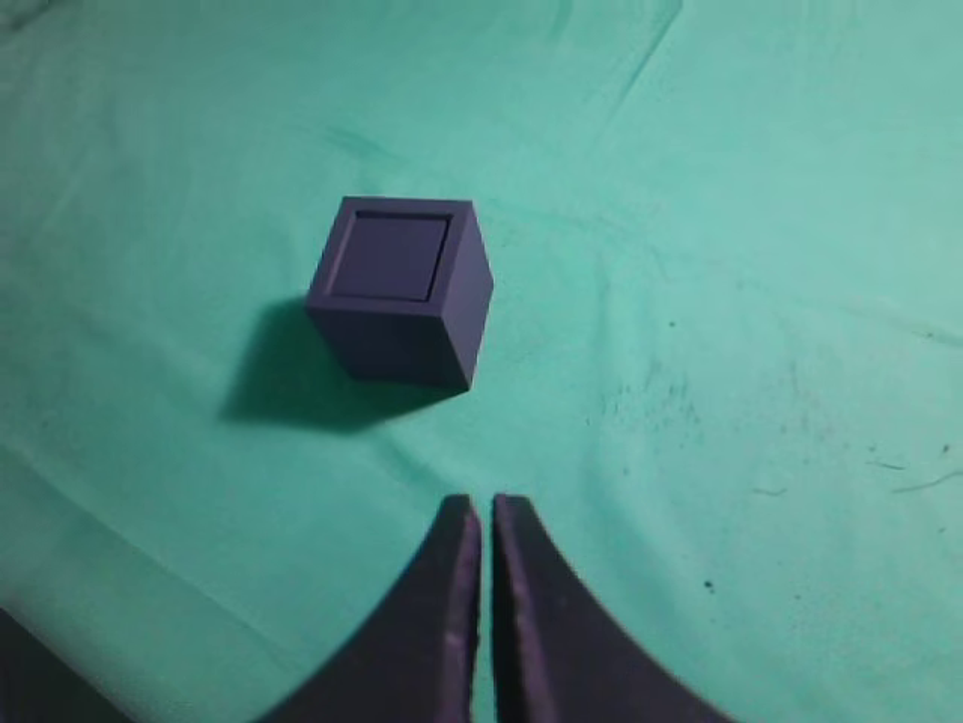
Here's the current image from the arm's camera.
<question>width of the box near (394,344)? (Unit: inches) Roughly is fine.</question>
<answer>Close to 4 in.</answer>
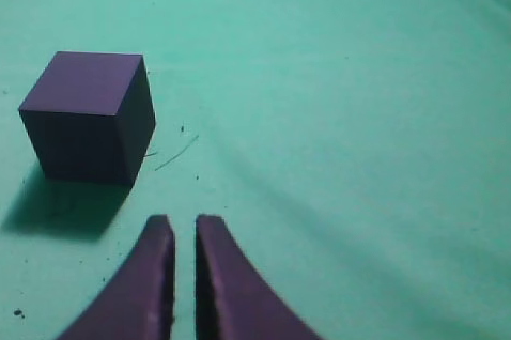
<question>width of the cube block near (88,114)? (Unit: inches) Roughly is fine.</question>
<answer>Close to 3 in.</answer>
